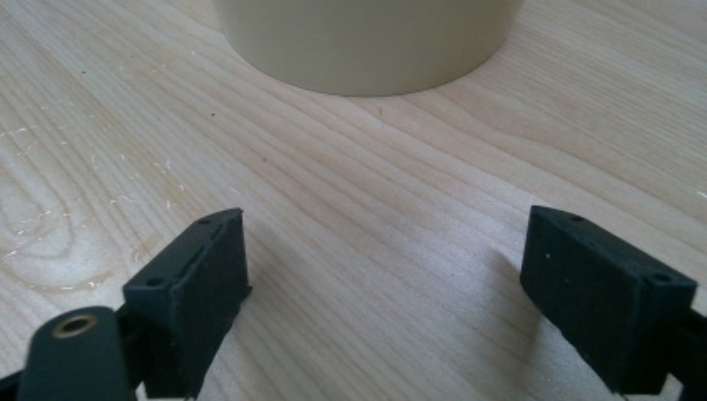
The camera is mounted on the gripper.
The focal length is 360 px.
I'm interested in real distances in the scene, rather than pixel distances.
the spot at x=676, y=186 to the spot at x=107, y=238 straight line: 18.0 cm.
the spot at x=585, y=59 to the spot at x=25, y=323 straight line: 20.9 cm.
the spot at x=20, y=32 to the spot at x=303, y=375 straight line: 18.7 cm.
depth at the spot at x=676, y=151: 12.4 cm.
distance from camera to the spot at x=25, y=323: 9.7 cm.
